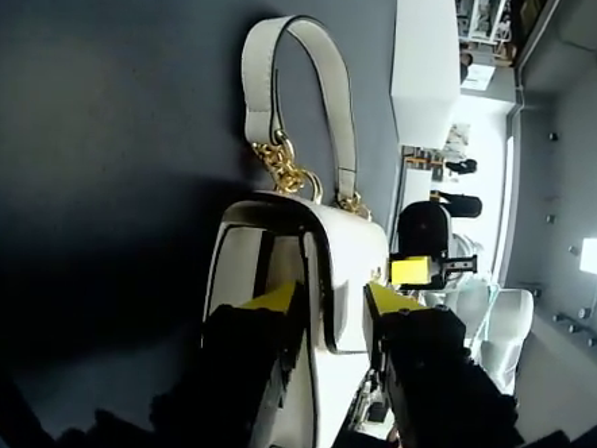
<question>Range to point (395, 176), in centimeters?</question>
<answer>Approximately 81.4 centimeters.</answer>
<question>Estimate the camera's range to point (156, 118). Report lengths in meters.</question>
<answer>0.080 meters, roughly.</answer>
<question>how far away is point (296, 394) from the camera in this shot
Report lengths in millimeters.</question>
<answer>103 millimeters, roughly.</answer>
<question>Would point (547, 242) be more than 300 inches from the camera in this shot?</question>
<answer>Nope.</answer>
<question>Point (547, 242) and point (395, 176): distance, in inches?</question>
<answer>The distance is about 172.8 inches.</answer>
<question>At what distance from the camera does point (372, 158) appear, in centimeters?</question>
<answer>It's 43.1 centimeters away.</answer>
